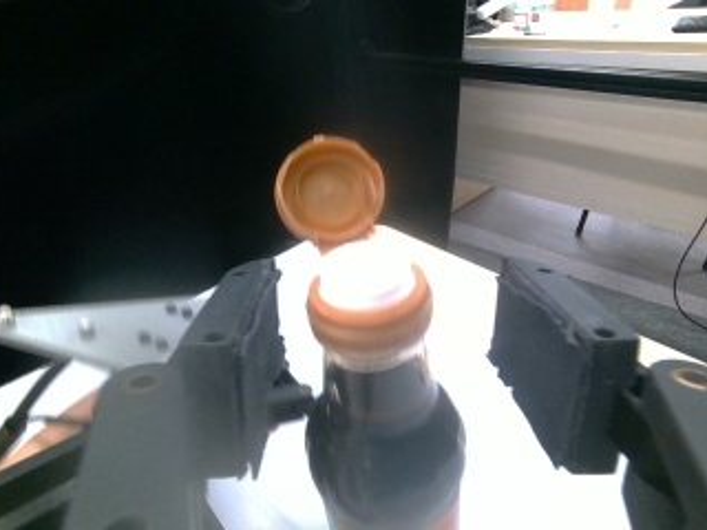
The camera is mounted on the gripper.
Tell me the distance from the viewpoint to the surface at (x=697, y=25). [metres] -> 1.2 m.
How far does the surface at (x=526, y=449) lie from the point of view of this shot in metres? -> 0.4 m.
Guess how far the surface at (x=412, y=118) is from the lens. [metres] -> 1.3 m.
How far away does the surface at (x=500, y=493) sit from the point where this was shot in metres? -> 0.3 m.
depth from camera for the surface at (x=551, y=54)
[metres] -> 1.2 m.
From the camera's viewpoint, is the surface at (x=401, y=352) closer in than the surface at (x=445, y=237)? -> Yes.
